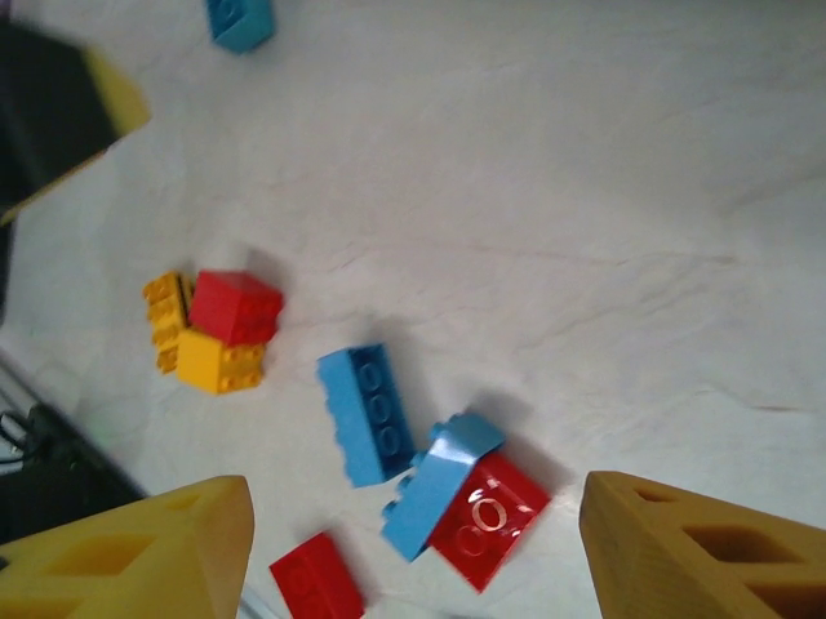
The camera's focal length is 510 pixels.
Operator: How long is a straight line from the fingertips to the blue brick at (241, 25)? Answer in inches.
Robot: Approximately 11.3 in.
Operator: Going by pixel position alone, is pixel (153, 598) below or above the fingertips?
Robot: Below.
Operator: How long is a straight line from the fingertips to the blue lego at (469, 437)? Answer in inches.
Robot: Approximately 4.9 in.
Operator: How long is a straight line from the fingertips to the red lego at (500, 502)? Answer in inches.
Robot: Approximately 5.1 in.
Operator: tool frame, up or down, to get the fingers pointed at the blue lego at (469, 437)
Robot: Down.
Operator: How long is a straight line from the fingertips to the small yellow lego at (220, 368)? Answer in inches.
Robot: Approximately 8.6 in.
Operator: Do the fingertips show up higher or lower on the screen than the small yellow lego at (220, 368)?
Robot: Lower.
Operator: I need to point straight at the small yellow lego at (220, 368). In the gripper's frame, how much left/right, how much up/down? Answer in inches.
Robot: 4.2 in to the left, 3.2 in down.
